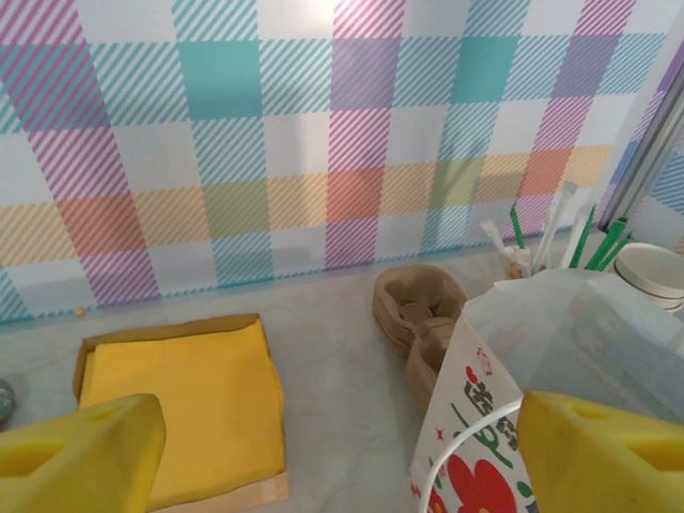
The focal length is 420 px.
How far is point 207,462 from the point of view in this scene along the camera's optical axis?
41.0 centimetres

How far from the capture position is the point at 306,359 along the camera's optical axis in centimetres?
54.9

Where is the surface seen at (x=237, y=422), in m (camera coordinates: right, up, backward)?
(-0.104, -0.175, -0.443)

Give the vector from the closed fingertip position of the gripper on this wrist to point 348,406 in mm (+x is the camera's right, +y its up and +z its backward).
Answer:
(15, -142, -406)

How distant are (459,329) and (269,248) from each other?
0.425 metres

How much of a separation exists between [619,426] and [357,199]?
1.925 ft

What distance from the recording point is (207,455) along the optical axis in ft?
1.360

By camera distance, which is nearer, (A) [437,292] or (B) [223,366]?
(B) [223,366]

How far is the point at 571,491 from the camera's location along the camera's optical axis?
0.074 meters

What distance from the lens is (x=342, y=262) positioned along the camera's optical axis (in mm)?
715

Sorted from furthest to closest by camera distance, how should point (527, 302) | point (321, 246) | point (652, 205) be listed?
point (652, 205), point (321, 246), point (527, 302)

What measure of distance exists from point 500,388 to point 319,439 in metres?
0.282

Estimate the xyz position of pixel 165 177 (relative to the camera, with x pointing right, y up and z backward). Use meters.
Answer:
(-0.219, 0.102, -0.536)

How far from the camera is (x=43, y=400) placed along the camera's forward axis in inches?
19.07

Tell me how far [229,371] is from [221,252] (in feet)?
0.670

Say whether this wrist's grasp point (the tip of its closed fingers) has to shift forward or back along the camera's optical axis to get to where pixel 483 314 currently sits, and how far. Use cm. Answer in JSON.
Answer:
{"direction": "forward", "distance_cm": 19.1}

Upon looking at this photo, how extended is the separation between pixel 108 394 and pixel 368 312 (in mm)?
346

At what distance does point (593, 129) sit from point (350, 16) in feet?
1.577

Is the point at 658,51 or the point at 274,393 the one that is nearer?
the point at 274,393

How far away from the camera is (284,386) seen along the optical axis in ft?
1.692

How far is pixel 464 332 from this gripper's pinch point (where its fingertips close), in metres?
0.192

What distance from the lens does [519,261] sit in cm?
44.1

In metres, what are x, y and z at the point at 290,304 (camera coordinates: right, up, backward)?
(-0.068, -0.069, -0.626)

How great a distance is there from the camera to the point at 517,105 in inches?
24.72

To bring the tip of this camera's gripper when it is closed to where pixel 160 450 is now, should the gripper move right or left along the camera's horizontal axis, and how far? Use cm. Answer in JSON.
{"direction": "left", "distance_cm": 4.1}

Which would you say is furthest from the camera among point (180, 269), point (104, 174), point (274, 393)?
point (180, 269)
